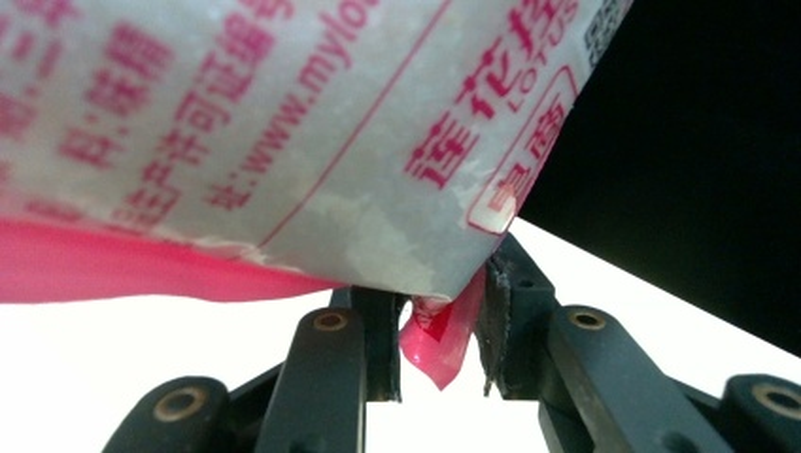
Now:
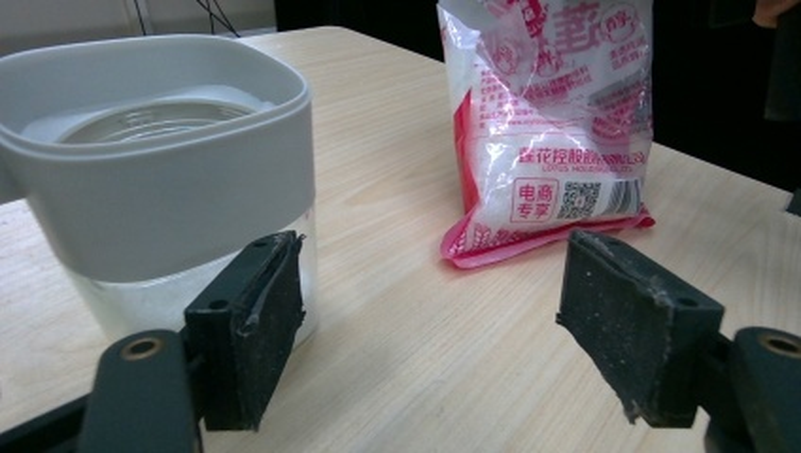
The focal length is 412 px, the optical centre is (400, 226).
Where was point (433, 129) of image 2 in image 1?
hidden
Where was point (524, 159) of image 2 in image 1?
hidden
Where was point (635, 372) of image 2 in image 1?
on the gripper
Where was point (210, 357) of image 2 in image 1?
on the gripper
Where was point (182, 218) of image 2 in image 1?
out of view
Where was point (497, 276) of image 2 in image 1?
out of view
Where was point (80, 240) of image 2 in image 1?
out of view
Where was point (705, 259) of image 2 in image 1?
out of view
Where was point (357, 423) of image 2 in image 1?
out of view
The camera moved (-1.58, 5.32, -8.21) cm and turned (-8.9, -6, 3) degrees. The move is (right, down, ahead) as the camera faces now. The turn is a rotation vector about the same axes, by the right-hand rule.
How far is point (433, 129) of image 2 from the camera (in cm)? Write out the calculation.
In image 1: hidden, so can't triangulate
Estimated depth ≈ 34.5 cm
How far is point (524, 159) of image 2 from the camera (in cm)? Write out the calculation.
In image 1: hidden, so can't triangulate
Estimated depth ≈ 22.7 cm
